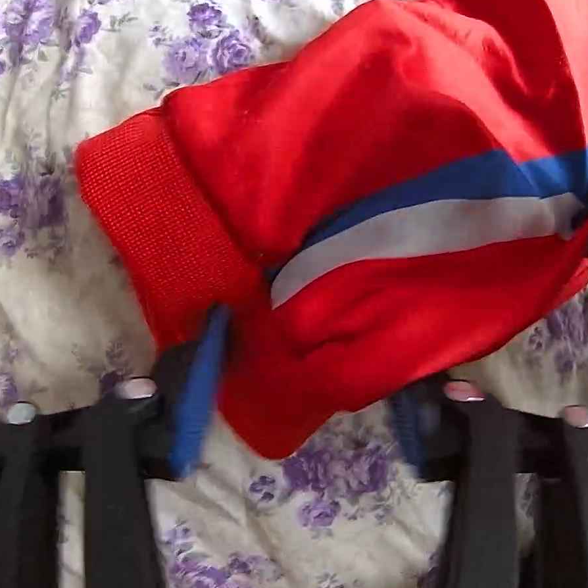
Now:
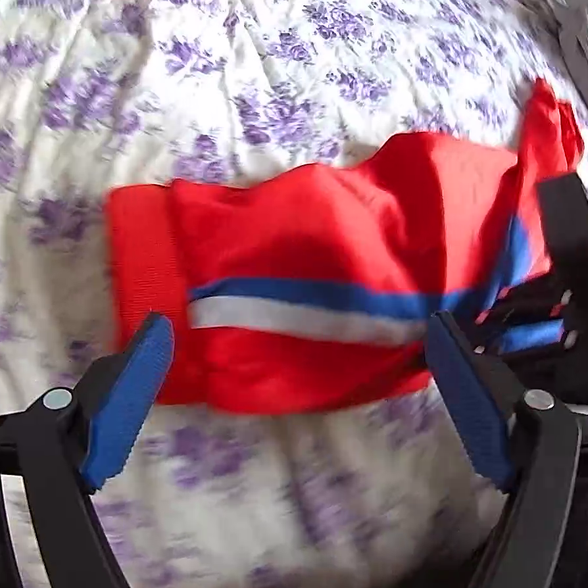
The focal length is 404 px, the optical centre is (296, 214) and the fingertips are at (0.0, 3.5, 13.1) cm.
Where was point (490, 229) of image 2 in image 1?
out of view
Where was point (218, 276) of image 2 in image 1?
[282, 207]
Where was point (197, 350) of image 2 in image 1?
[280, 332]
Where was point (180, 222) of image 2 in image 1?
[195, 150]
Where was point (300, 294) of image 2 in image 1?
[410, 194]
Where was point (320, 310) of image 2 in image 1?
[444, 208]
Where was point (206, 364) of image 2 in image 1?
[299, 347]
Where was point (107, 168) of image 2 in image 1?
[69, 102]
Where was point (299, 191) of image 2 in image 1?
[367, 40]
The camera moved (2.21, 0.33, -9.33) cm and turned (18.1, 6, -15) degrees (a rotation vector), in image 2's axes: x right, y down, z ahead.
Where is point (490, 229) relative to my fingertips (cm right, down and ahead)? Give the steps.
Same point in image 1: out of view, so can't triangulate
Depth: about 29.4 cm
Right of the camera: about 15.4 cm
Down from the camera: about 1.2 cm
From the fingertips = (right, down, depth) - fingertips = (15.4, 1.2, 29.4) - (0.0, 3.5, 13.1) = (15.4, -2.3, 16.3) cm
Between the fingers? no
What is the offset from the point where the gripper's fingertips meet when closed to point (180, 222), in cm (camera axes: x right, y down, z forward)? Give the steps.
Same point in image 1: (195, 150)
Lens distortion: too large to triangulate
Depth: about 21.3 cm
Right of the camera: about -6.3 cm
Down from the camera: about 0.4 cm
From the fingertips = (right, down, depth) - fingertips = (-6.3, 0.4, 21.3) - (0.0, 3.5, 13.1) = (-6.3, -3.1, 8.2) cm
Between the fingers? no
